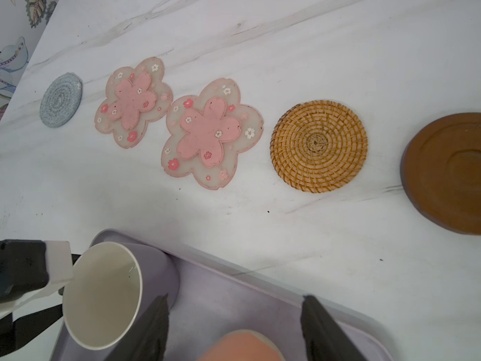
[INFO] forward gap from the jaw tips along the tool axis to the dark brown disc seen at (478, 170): 13.8 cm
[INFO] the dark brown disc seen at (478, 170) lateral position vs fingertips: 22.5 cm right
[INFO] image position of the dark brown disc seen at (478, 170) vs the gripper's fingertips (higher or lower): higher
